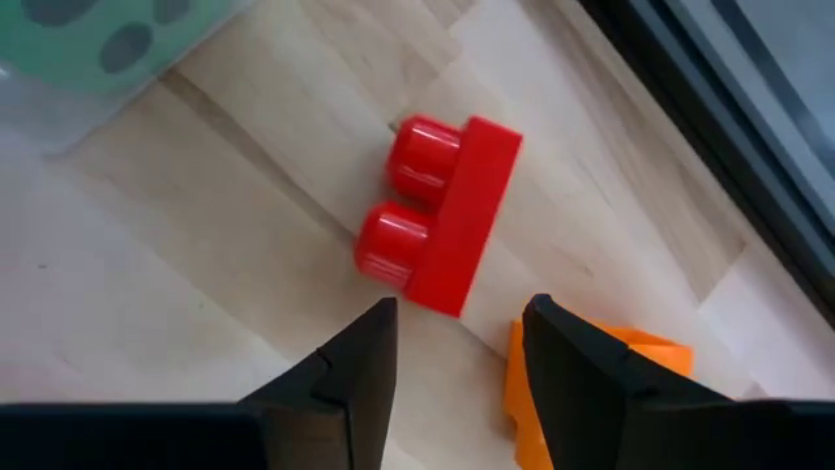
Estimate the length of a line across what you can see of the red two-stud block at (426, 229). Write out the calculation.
Physical span ≈ 5.6 cm
Endpoints: (404, 292), (462, 129)
Span in the image = √((462 - 404)² + (292 - 129)²) = 173 px
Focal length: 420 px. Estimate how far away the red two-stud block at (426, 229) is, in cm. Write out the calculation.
Distance from the camera = focal length × physical span / span in the image = 420 × 5.6 / 173 = 13.6 cm
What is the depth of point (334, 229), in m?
0.156
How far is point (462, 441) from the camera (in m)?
0.173
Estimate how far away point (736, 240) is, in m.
0.205
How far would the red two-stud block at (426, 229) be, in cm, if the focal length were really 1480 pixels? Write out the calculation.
Distance from the camera = focal length × physical span / span in the image = 1480 × 5.6 / 173 = 47.9 cm
